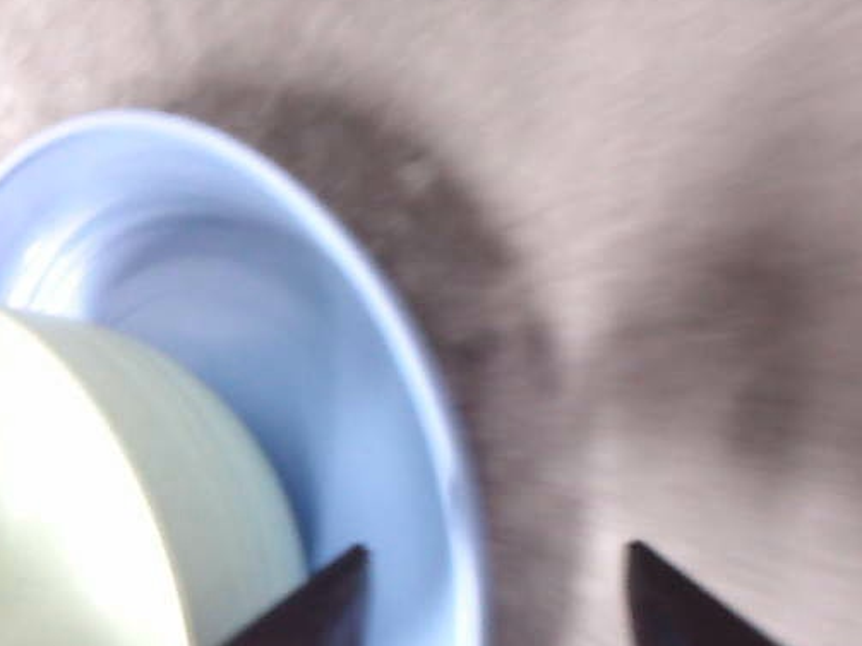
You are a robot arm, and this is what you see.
Q: In the wrist camera image, what side-to-side and up-down translation aligns the tool tip with the blue plate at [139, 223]?
A: 91 millimetres to the left / 39 millimetres up
Q: How far forward along the gripper's pointing direction does the blue plate sit relative to the gripper's fingertips?
A: 95 millimetres
